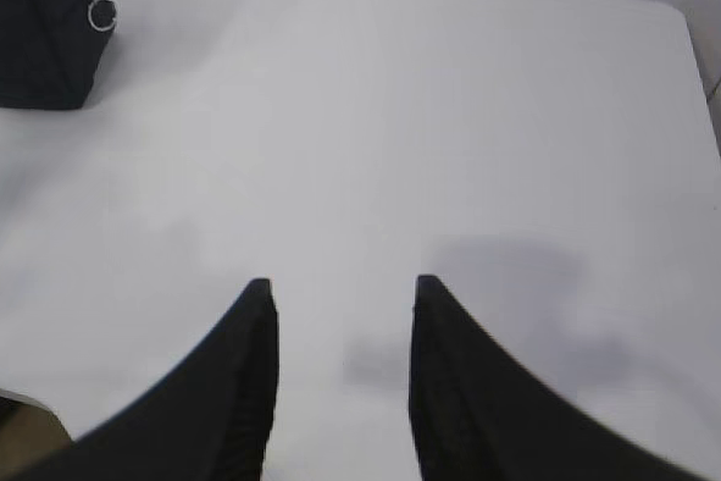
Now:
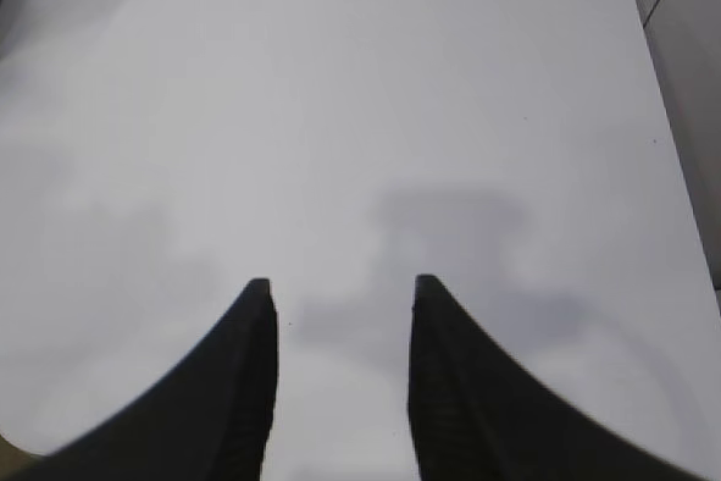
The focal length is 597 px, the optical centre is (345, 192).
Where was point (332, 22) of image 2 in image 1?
[398, 81]
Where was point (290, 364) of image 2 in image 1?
[339, 402]
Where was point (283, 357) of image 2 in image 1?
[332, 395]
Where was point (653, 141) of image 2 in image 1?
[712, 212]
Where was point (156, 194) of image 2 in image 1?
[226, 232]
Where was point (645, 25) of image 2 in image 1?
[710, 97]
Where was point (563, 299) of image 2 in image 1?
[612, 364]
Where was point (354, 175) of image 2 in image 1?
[410, 226]
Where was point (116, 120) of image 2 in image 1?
[195, 161]
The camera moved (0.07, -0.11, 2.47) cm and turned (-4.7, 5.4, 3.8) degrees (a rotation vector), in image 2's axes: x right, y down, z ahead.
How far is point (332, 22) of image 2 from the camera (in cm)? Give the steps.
Same point in image 1: (398, 81)
Lens distortion: small
With the camera's turn undone = (398, 81) rotated by (4.7, -5.4, -3.8) degrees = (333, 28)
Shift in y = 28 - 22 = 6 px, too small to triangulate
Estimated depth ≈ 53.4 cm
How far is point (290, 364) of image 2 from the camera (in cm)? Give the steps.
Same point in image 1: (339, 402)
Lens distortion: small
With the camera's turn undone = (339, 402) rotated by (4.7, -5.4, -3.8) degrees = (295, 351)
Shift in y = 351 - 364 = -13 px
Pixels from centre = 351 - 192 = 159 px
Depth = (focal length * move down - pixels from centre * move ahead) / shift = (597 * (-0.11) - 159 * 2.47) / (-13) = (-65.67 - 392.73) / (-13) = -458.4 / (-13) = 35.3 cm
